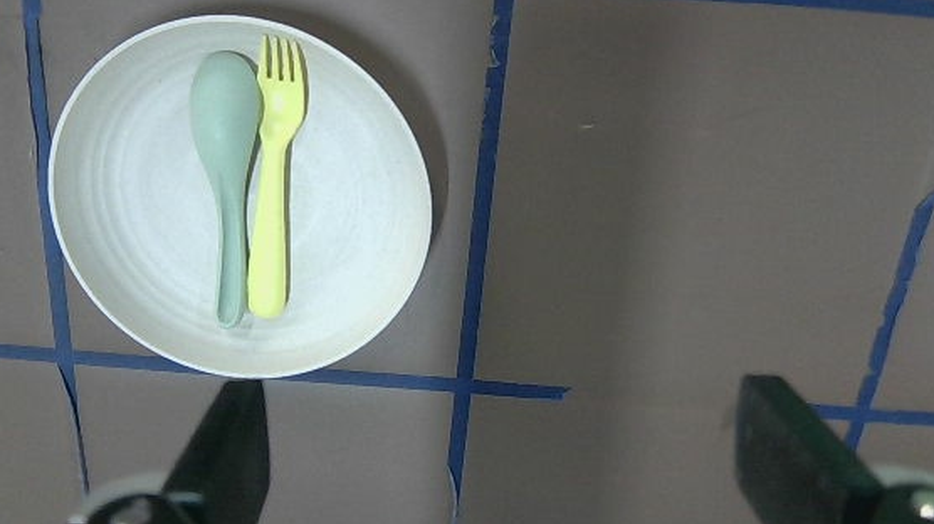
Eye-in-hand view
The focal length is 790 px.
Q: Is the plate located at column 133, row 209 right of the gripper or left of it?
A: left
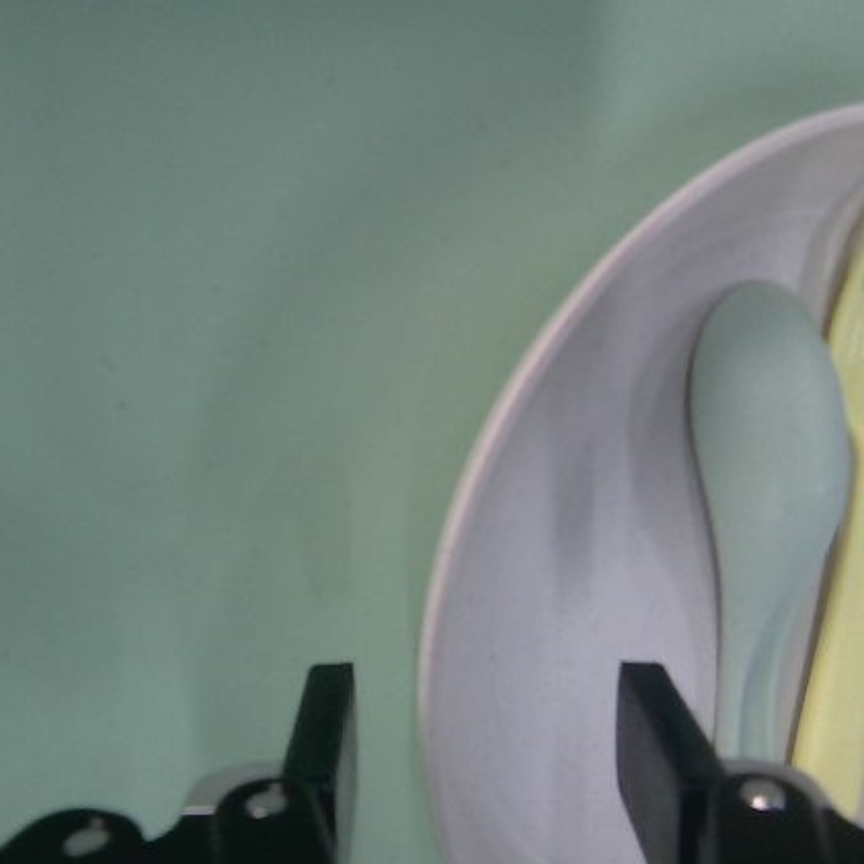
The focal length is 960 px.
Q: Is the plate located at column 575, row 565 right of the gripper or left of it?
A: right
